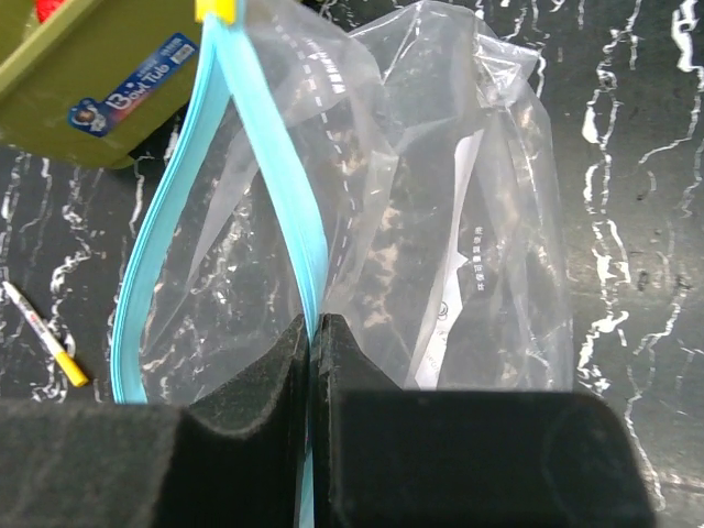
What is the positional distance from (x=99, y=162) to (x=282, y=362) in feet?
1.398

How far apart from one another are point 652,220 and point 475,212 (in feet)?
0.382

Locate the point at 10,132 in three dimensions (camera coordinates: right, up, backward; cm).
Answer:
(-26.4, 10.1, -35.9)

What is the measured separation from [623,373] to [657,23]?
243 millimetres

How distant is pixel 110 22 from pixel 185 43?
0.063 meters

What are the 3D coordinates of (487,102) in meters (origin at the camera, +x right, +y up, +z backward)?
(0.104, 0.124, -0.371)

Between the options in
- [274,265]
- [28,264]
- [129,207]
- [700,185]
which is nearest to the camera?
[700,185]

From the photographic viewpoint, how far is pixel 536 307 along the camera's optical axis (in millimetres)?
341

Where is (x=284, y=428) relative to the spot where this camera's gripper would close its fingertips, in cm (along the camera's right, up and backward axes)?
(0.0, -1.0, 6.5)

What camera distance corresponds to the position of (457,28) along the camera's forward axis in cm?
38.0

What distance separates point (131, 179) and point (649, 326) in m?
0.469

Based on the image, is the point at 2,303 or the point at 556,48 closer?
the point at 556,48

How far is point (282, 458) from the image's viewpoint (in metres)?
0.081

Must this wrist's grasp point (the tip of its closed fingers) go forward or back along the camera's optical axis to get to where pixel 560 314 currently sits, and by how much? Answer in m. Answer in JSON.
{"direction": "forward", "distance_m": 0.184}

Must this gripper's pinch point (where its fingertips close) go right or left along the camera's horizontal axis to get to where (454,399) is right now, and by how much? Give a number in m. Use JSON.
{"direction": "right", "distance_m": 0.019}

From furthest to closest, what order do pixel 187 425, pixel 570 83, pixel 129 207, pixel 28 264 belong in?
1. pixel 28 264
2. pixel 129 207
3. pixel 570 83
4. pixel 187 425

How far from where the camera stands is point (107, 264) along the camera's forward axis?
1.568 feet

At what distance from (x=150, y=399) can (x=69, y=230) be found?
0.208m

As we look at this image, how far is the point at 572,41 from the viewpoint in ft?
1.161

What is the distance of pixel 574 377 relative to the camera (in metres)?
0.327

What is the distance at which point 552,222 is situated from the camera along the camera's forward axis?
34.1 centimetres

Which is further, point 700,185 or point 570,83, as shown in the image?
point 570,83

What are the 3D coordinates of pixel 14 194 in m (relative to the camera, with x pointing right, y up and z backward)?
(-0.390, 0.081, -0.537)

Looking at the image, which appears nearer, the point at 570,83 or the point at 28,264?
the point at 570,83

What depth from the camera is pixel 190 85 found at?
1.380 ft

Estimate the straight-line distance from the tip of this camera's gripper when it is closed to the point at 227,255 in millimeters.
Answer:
301

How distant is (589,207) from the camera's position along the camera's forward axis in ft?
1.105
